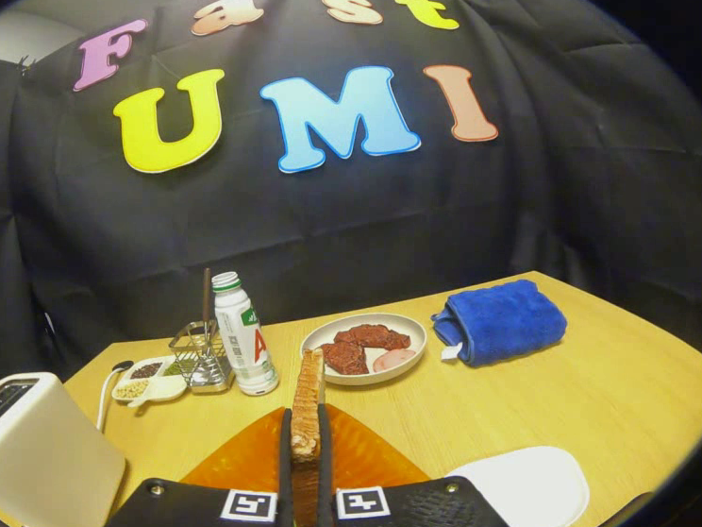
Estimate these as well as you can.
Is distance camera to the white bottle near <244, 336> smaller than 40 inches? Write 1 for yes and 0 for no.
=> 1
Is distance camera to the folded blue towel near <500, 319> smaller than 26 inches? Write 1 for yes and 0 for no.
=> 1
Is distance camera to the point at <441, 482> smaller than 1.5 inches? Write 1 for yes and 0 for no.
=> 0
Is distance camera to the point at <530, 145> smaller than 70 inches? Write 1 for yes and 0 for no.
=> 1
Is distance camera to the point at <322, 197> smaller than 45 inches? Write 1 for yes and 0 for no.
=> 1
